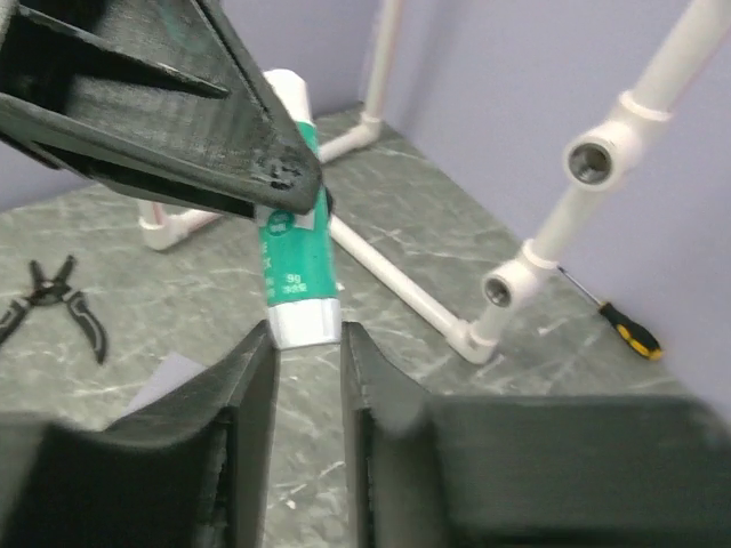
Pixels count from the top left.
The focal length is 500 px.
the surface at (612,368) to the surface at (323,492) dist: 0.367 m
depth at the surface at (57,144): 0.114 m
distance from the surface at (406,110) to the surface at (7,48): 0.763 m
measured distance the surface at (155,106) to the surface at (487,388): 0.506 m
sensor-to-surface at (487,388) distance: 0.558 m
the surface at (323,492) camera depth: 0.461 m
